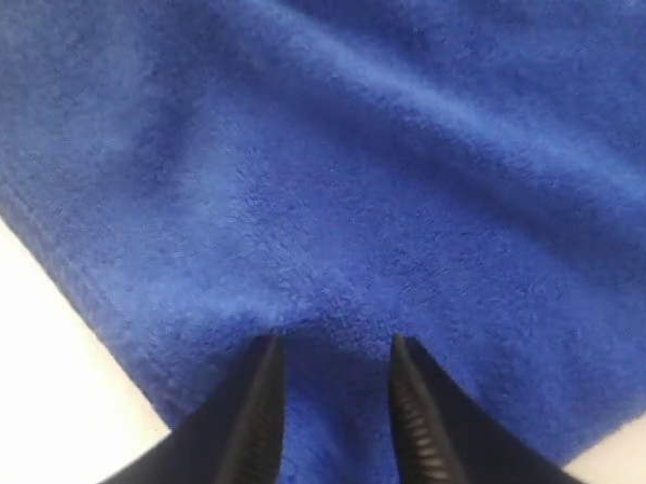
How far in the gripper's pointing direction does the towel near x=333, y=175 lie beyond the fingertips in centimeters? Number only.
2.8
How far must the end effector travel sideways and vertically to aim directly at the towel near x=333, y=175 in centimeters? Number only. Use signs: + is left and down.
(+0.0, -4.0)
